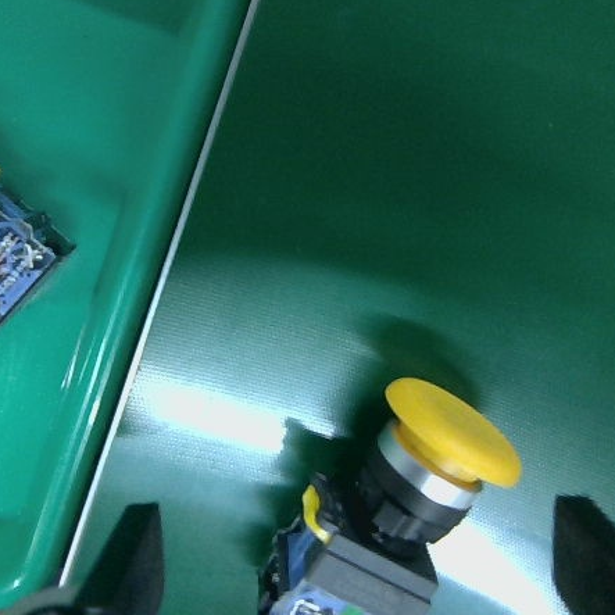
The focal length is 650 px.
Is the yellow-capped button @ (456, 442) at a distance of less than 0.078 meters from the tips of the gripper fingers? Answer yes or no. yes
